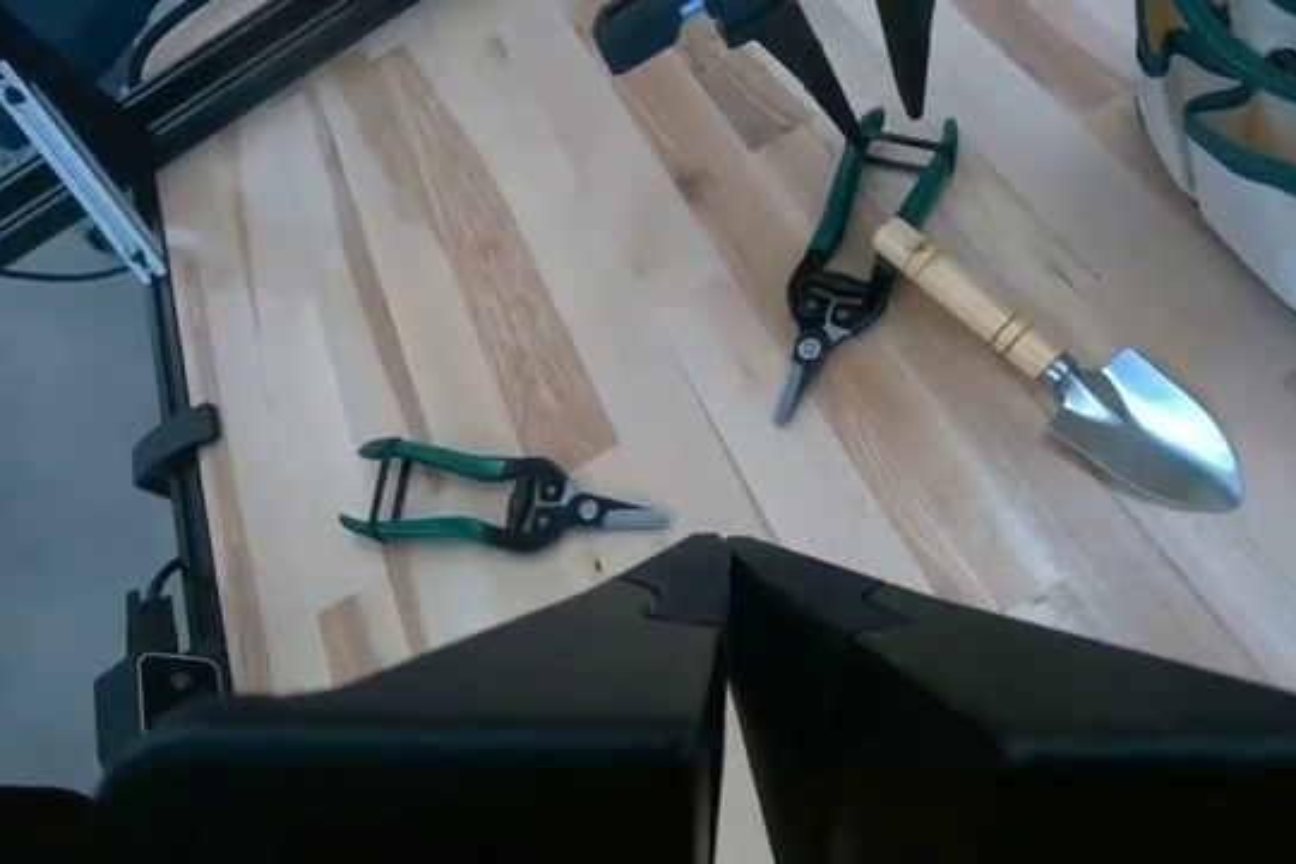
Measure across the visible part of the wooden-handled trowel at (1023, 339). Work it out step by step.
True span ≈ 17.3 cm
Edge pixels: (879, 231), (1240, 501)
Apparent span = √((1240 − 879)² + (501 − 231)²) = 451 px
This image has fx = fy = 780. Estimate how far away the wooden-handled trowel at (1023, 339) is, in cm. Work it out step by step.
Depth = focal length × true span / apparent span = 780 × 17.3 / 451 = 29.9 cm
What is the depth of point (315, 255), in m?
0.49
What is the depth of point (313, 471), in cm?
42.7
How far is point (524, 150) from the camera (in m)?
0.47
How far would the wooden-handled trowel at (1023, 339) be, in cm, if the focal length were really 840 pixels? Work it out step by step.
Depth = focal length × true span / apparent span = 840 × 17.3 / 451 = 32.2 cm
